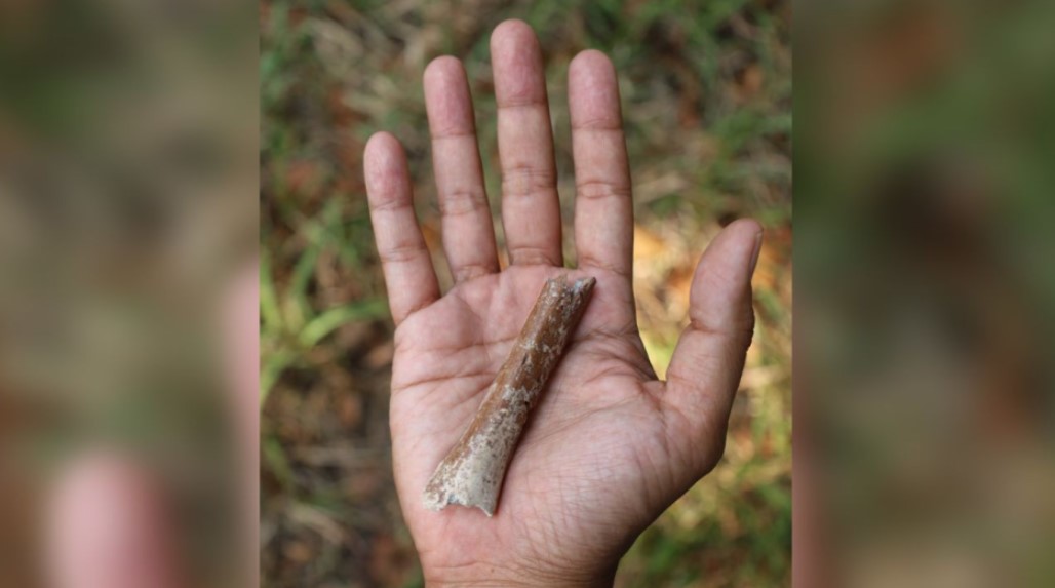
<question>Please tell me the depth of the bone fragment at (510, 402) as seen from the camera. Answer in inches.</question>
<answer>15.6 in</answer>
